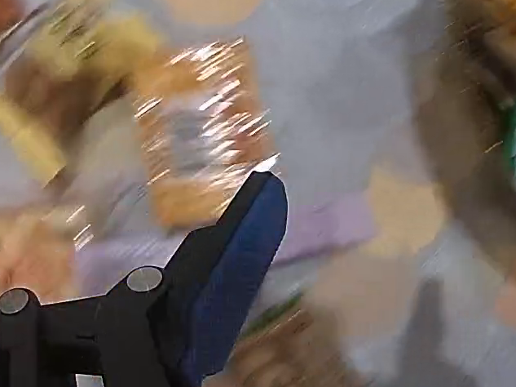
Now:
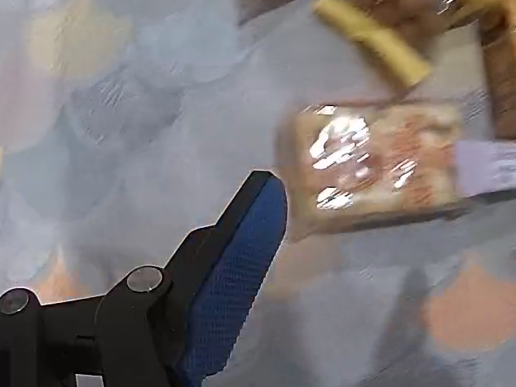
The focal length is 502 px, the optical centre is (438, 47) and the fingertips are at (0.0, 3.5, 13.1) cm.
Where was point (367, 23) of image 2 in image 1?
[16, 118]
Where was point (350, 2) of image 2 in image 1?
[6, 96]
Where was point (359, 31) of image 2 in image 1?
[11, 128]
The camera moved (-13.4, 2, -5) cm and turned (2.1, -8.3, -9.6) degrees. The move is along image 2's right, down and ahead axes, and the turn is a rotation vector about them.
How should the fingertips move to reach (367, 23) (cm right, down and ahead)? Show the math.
In image 1: (16, 118)
Lens distortion: too large to triangulate
Estimated depth: about 23.9 cm
Right of the camera = (x - centre x) * depth / focal length = (367 - 438) * 23.9 / 502 = -3.4 cm
Down from the camera = (y - centre y) * depth / focal length = (23 - 47) * 23.9 / 502 = -1.1 cm
Offset = (right, down, depth) - fingertips = (-3.4, -1.1, 23.9) - (0.0, 3.5, 13.1) = (-3.4, -4.6, 10.8) cm
Between the fingers? no
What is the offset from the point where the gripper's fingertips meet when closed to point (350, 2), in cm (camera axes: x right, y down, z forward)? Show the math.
In image 1: (6, 96)
Lens distortion: too large to triangulate
Estimated depth: about 24.2 cm
Right of the camera = (x - centre x) * depth / focal length = (350 - 438) * 24.2 / 502 = -4.2 cm
Down from the camera = (y - centre y) * depth / focal length = (2 - 47) * 24.2 / 502 = -2.2 cm
Offset = (right, down, depth) - fingertips = (-4.2, -2.2, 24.2) - (0.0, 3.5, 13.1) = (-4.2, -5.7, 11.1) cm
Between the fingers? no
